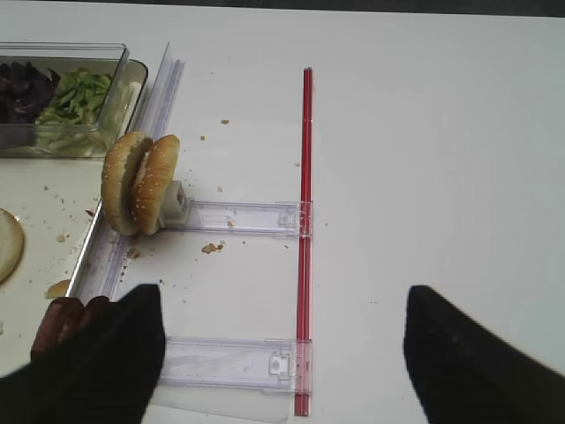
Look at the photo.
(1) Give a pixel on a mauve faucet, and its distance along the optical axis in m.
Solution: No mauve faucet in view
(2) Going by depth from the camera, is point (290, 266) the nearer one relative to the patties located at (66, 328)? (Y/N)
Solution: N
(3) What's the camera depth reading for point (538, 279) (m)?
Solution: 0.375 meters
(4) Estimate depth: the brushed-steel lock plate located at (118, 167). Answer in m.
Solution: Brushed-steel lock plate not visible
